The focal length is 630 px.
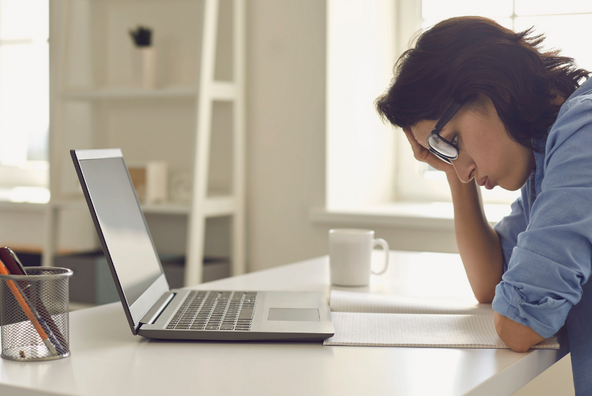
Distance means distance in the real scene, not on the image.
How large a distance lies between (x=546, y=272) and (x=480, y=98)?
0.97 feet

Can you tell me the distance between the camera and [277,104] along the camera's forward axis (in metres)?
2.35

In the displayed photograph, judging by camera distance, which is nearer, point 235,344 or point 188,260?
point 235,344

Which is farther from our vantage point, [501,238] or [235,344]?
[501,238]

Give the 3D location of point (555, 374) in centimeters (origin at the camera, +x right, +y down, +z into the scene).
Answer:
(77, 52, 184)

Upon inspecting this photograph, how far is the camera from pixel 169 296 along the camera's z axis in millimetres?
1017

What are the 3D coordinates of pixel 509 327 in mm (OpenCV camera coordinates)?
(266, 161, 780)

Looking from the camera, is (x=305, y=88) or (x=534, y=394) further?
(x=305, y=88)

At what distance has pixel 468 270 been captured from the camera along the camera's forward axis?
44.3 inches

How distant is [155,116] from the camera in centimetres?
265

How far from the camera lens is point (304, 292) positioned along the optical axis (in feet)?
3.48

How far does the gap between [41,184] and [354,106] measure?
172cm

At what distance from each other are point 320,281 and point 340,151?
1.13m

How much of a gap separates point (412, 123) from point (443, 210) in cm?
128

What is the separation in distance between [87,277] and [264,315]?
167 cm

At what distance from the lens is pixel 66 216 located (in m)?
2.84

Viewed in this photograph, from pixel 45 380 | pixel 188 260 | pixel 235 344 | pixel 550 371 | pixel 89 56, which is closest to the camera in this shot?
pixel 45 380

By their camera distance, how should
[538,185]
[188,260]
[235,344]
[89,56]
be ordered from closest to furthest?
[235,344] < [538,185] < [188,260] < [89,56]

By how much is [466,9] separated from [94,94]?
147cm

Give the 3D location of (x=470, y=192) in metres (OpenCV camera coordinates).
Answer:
(0.34, -0.01, 1.21)

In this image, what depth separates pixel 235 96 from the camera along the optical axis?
92.9 inches

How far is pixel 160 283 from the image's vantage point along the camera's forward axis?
1033 mm

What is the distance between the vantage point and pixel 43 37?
3.19 m
